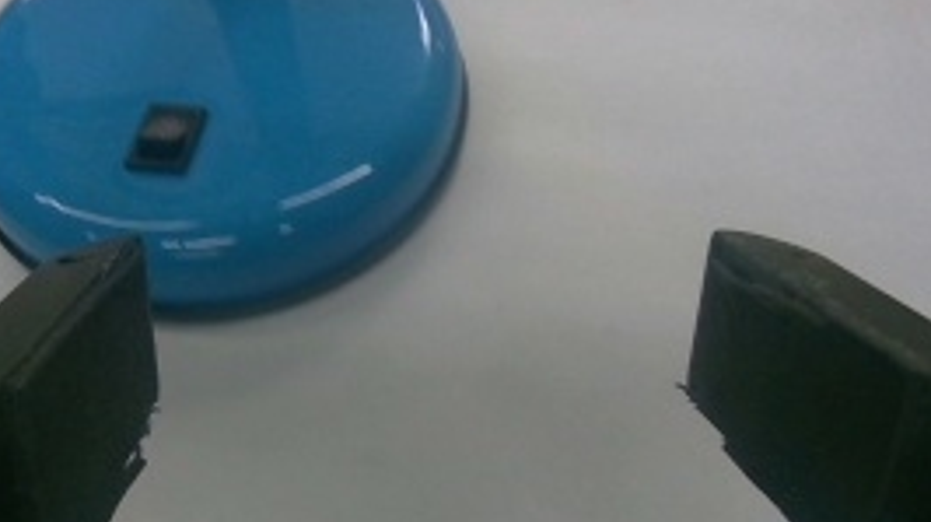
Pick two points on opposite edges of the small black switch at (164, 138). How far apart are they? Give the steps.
True span ≈ 1.5 cm
Edges: (138, 128), (193, 149)
Span in the image = sqrt((193 - 138)^2 + (149 - 128)^2) = 59 px
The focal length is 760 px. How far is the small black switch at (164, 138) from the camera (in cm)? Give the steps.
Distance = focal length * true span / span in the image = 760 * 1.5 / 59 = 19.3 cm
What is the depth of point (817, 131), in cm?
21.0
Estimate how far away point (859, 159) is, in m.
0.205
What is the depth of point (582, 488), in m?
0.161
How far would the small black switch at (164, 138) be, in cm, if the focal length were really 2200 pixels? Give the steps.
Distance = focal length * true span / span in the image = 2200 * 1.5 / 59 = 55.9 cm
